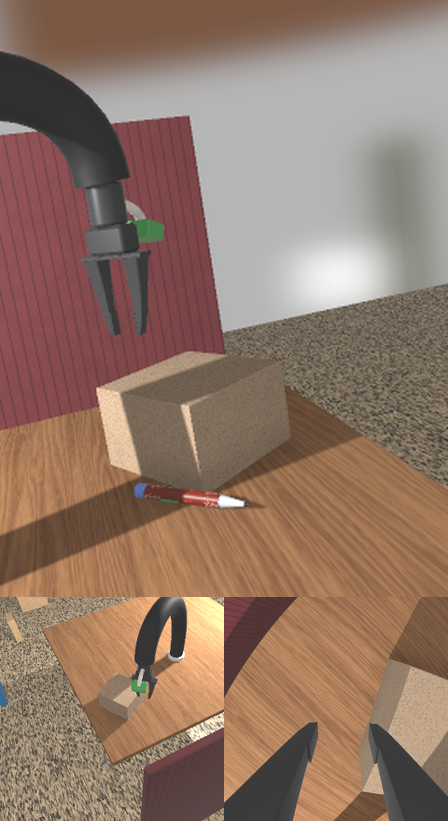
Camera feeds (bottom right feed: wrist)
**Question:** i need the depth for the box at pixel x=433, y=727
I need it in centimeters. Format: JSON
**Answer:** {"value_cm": 16.5}

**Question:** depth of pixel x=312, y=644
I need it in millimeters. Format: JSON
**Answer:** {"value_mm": 241}

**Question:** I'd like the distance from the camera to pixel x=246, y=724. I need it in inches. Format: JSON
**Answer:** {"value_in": 11.5}

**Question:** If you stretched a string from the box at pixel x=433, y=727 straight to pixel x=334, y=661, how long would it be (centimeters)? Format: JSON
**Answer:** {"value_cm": 15.7}

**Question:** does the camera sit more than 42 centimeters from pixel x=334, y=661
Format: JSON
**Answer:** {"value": false}

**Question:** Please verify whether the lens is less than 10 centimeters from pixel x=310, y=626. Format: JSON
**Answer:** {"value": false}

